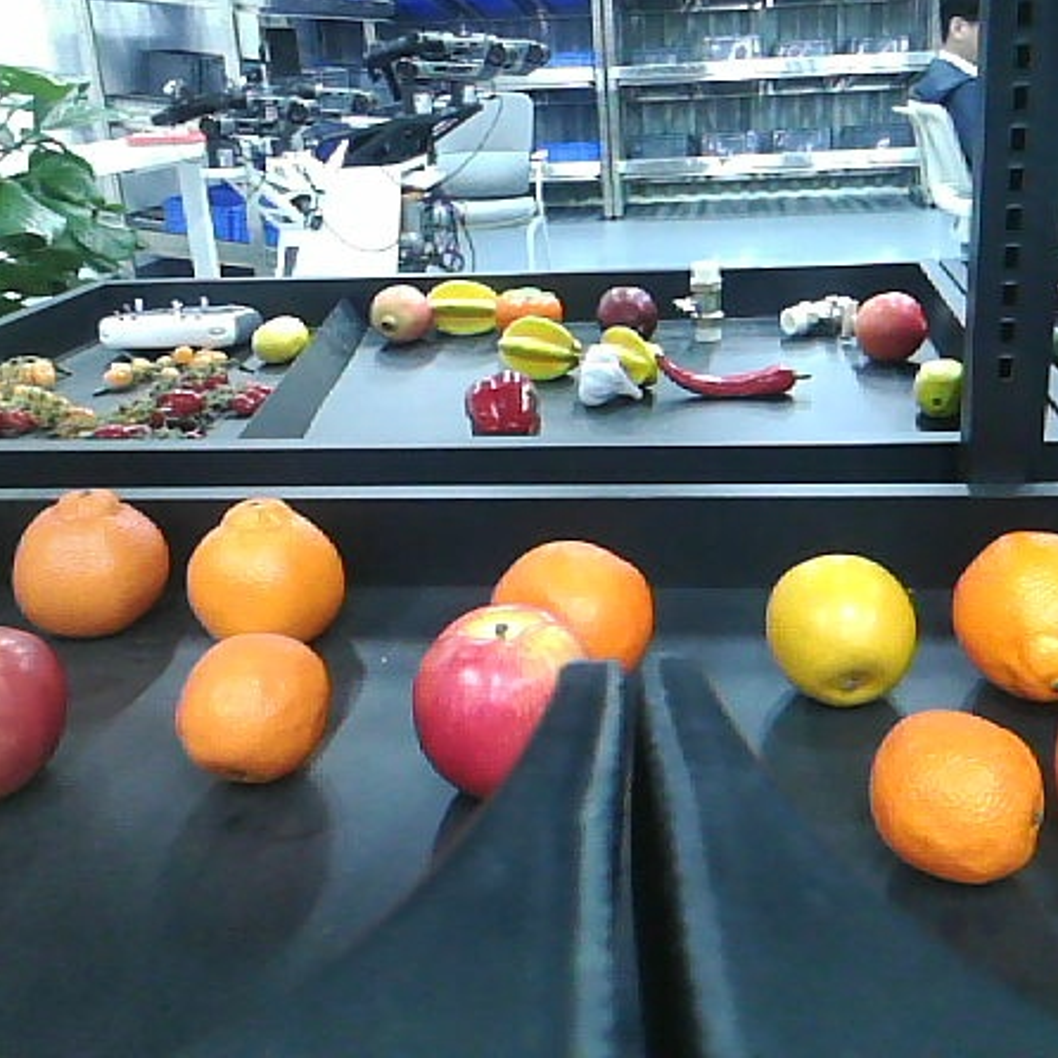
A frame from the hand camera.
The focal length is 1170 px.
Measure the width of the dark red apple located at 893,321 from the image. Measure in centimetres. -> That'd be about 7.6 cm.
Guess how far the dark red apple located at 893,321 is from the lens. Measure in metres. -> 1.287 m from the camera.
